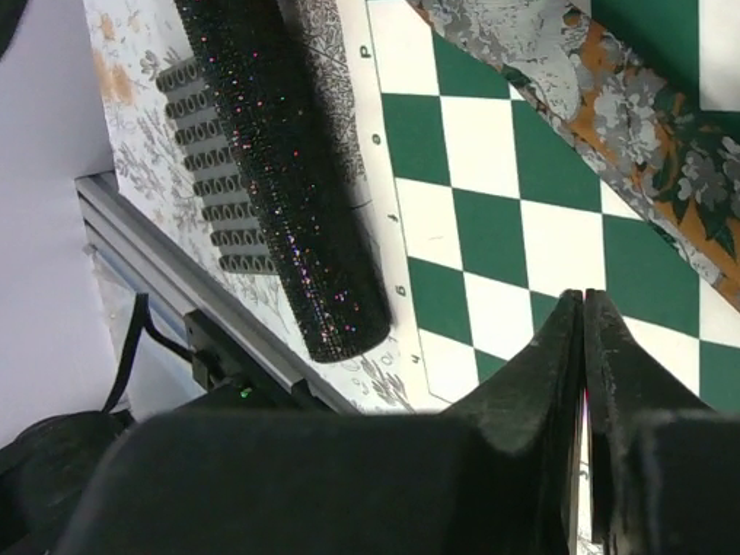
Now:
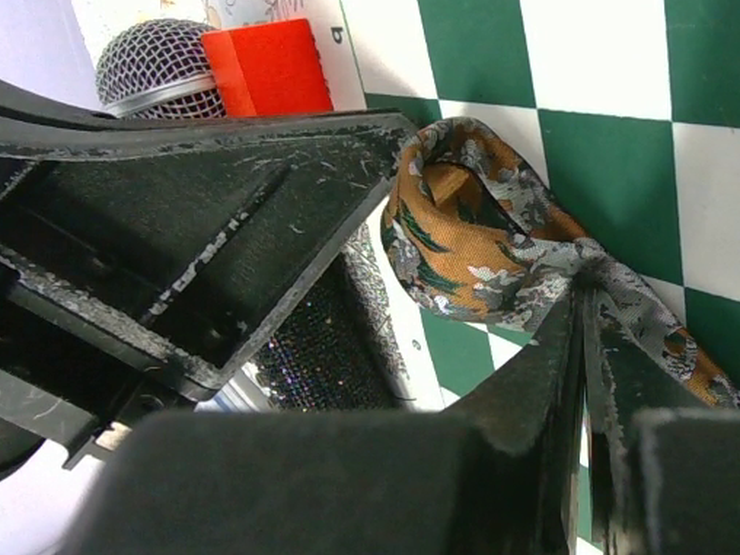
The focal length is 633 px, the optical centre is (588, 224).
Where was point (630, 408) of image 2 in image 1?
on the gripper
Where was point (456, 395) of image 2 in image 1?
[407, 175]
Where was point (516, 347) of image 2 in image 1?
[462, 97]
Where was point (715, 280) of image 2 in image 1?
out of view
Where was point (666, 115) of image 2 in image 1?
out of view
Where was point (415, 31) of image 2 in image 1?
out of view
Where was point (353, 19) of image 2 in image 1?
out of view
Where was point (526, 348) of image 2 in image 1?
on the gripper
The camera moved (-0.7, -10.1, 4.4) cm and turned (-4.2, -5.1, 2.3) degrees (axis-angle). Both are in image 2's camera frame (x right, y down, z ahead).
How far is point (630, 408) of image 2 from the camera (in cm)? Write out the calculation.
Match in image 1: it moves with the camera, so can't triangulate
Estimated depth ≈ 7.9 cm
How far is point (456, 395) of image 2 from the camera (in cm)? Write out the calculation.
Match in image 1: (407, 175)
Lens distortion: small
With the camera's turn undone = (407, 175) rotated by (4.2, 5.1, -2.3) degrees = (463, 136)
Disparity in y = 136 - 395 = -259 px
Pixels from centre = 136 - 224 = -88 px
Depth = (focal length × move down - pixels from centre × move ahead) / disparity = (633 × (-10.1) - (-88) × 4.4) / (-259) = (-6393.3 - (-387.2)) / (-259) = -6006.1 / (-259) = 23.2 cm
